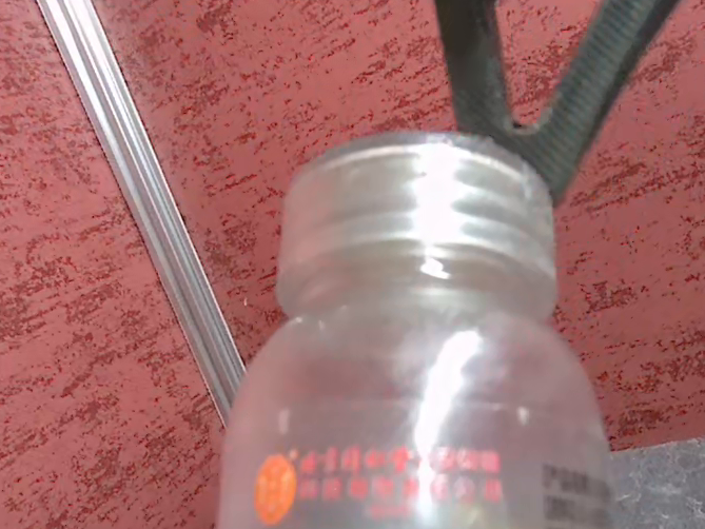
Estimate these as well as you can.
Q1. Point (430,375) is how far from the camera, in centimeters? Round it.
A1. 7 centimeters

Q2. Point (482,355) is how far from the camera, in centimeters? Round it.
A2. 8 centimeters

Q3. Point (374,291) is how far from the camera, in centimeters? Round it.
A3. 8 centimeters

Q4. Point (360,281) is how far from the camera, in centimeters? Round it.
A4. 9 centimeters

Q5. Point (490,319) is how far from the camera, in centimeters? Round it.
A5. 8 centimeters

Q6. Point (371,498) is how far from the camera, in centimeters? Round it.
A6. 7 centimeters

